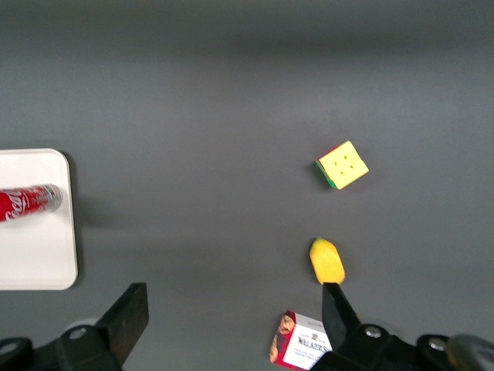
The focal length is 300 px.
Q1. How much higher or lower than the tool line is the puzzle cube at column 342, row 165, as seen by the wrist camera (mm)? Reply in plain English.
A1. Roughly 44 mm up.

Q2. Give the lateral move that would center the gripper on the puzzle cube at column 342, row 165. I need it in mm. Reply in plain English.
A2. Something like 151 mm to the right.

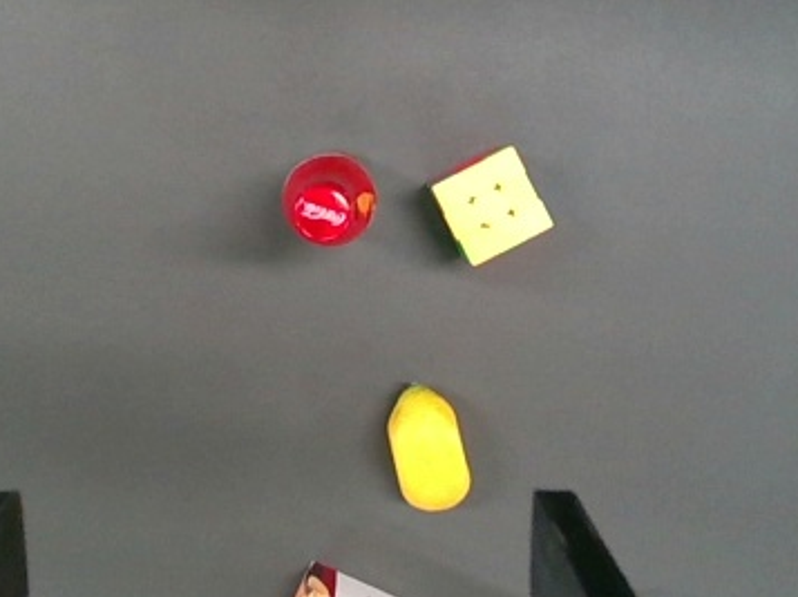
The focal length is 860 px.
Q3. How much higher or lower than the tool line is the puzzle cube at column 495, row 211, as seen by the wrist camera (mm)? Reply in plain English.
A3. Roughly 5 mm up.

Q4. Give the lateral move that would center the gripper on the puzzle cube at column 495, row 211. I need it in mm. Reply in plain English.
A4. Something like 113 mm to the right.

